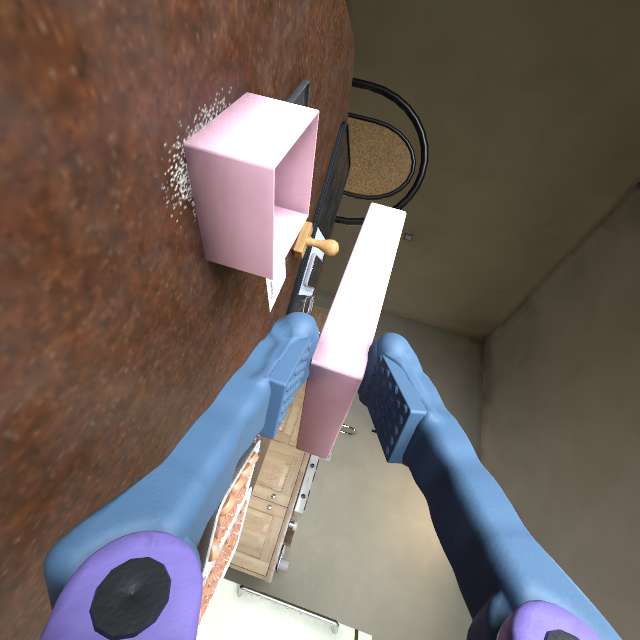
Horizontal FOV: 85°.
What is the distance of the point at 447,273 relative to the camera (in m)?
3.483

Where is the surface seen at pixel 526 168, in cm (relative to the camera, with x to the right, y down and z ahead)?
(148.8, -109.2, 249.0)

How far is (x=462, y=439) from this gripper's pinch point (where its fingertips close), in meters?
0.055

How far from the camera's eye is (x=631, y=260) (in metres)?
2.201

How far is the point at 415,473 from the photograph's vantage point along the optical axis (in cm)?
9.8

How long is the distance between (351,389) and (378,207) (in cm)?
10.4

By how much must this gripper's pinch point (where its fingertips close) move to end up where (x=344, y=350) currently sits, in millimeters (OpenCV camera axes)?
(2, -3, -6)

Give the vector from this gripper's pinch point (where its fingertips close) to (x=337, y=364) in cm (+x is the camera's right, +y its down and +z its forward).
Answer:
(-0.1, 0.2, -1.0)

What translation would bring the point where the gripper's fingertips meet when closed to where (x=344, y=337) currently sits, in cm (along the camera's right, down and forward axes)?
(0.2, -0.7, -0.3)

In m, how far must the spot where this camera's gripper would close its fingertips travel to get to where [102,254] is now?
0.139

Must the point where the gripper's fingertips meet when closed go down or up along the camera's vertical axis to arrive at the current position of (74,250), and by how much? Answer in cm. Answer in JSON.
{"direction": "up", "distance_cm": 4.7}

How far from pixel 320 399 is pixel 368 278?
5.6 centimetres

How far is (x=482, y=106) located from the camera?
2.270 m

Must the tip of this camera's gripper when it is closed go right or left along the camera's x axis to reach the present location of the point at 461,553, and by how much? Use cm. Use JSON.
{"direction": "right", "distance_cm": 2.4}

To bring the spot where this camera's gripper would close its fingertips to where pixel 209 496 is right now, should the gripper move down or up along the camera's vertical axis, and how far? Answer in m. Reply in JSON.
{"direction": "down", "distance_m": 0.021}

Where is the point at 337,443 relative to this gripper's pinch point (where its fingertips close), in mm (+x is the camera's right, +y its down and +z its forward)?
(161, 1175, 3192)

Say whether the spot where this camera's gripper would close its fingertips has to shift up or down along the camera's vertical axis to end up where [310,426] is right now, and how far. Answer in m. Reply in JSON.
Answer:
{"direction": "down", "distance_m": 0.039}

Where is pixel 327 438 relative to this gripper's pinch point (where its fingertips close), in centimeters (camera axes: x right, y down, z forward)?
(-0.3, 4.7, 4.4)

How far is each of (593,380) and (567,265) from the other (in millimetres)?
1131

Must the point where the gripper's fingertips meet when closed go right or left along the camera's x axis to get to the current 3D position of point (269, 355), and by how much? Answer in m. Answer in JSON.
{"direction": "left", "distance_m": 0.023}
